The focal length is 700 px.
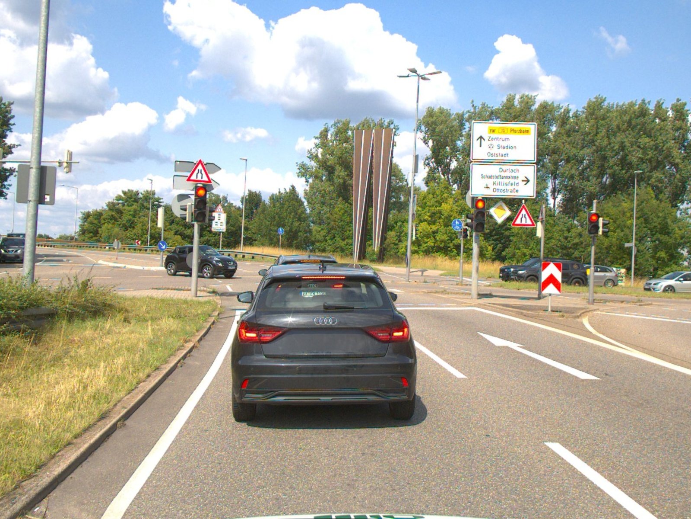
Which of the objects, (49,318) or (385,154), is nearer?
(49,318)

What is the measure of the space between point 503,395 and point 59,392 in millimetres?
4670

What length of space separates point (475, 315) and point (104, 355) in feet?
34.9

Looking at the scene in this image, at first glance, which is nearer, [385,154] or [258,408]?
[258,408]

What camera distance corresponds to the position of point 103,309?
531 inches

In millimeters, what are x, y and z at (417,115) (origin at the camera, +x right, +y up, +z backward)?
(3693, 7031, -35740)

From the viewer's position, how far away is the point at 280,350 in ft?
19.9

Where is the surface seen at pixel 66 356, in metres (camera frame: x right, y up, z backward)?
(-3.53, -1.17, -8.77)

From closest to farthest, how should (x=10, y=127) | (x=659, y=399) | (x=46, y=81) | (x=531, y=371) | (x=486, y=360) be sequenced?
(x=659, y=399), (x=531, y=371), (x=486, y=360), (x=46, y=81), (x=10, y=127)

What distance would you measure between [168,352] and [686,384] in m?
6.83

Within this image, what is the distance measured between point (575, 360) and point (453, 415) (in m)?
4.37

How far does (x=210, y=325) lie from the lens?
14.4 meters

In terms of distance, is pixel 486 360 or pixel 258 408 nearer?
pixel 258 408

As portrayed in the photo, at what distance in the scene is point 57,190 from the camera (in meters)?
11.3

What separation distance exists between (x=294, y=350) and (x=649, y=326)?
12.7m

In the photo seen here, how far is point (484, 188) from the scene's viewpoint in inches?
947

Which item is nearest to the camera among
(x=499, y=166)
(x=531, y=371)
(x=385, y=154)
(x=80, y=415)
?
(x=80, y=415)

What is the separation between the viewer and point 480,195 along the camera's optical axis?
2408cm

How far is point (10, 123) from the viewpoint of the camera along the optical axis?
54697mm

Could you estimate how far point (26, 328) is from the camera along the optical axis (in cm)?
913

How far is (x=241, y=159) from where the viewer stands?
60193 mm

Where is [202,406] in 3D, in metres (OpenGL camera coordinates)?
(-1.45, -1.43, -7.09)

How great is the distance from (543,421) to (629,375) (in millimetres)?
3213
